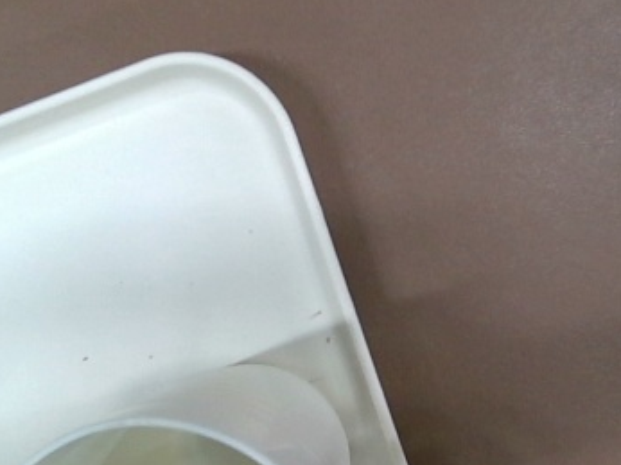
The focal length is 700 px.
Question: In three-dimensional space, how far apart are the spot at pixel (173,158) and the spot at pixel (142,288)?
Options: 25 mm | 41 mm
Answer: 41 mm

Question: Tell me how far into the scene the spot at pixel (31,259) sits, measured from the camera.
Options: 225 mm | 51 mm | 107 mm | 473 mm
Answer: 225 mm

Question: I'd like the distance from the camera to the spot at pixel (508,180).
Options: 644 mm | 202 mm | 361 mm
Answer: 202 mm

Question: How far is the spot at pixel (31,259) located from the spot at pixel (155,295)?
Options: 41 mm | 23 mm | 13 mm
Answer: 41 mm

